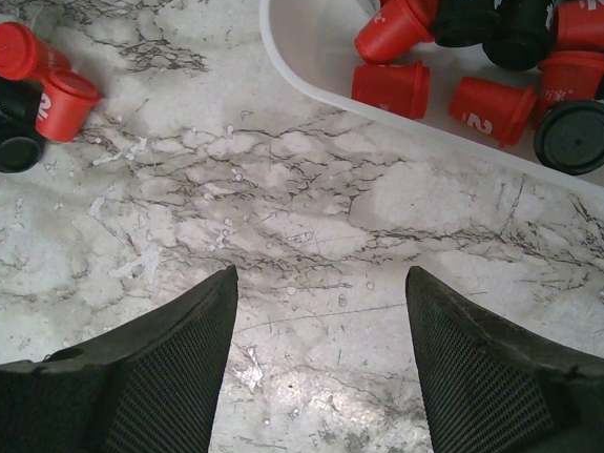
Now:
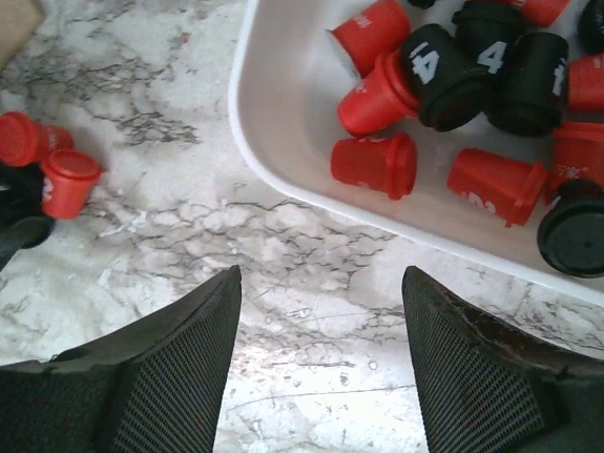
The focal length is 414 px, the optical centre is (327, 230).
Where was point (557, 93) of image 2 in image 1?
[548, 27]
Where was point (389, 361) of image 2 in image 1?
[385, 280]
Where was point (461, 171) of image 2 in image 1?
[464, 95]
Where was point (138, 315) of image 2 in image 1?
[131, 247]
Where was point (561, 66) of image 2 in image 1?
[551, 5]
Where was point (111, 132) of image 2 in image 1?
[113, 58]
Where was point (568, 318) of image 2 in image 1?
[546, 236]
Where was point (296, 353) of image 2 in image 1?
[296, 277]
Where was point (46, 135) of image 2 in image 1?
[46, 51]
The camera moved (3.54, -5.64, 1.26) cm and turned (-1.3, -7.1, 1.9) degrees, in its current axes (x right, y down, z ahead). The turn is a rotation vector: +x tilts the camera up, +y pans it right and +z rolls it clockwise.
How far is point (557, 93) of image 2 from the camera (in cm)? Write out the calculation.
In image 1: (548, 27)
Lens distortion: small
Corrected for the turn = (548, 27) rotated by (1.3, 7.1, -1.9) degrees = (614, -10)
Shift in y = -10 - 93 = -103 px
Pixels from centre = -10 - 230 = -240 px
Depth = (focal length × move down - pixels from centre × move ahead) / shift = (414 × (-5.64) - (-240) × 1.26) / (-103) = (-2334.96 - (-302.4)) / (-103) = -2032.56 / (-103) = 19.7 cm
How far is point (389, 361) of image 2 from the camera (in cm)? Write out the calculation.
In image 1: (385, 280)
Lens distortion: small
Corrected for the turn = (385, 280) rotated by (1.3, 7.1, -1.9) degrees = (440, 269)
Shift in y = 269 - 361 = -92 px
Pixels from centre = 269 - 230 = 39 px
Depth = (focal length × move down - pixels from centre × move ahead) / shift = (414 × (-5.64) - 39 × 1.26) / (-92) = (-2334.96 - 49.14) / (-92) = -2384.1 / (-92) = 25.9 cm
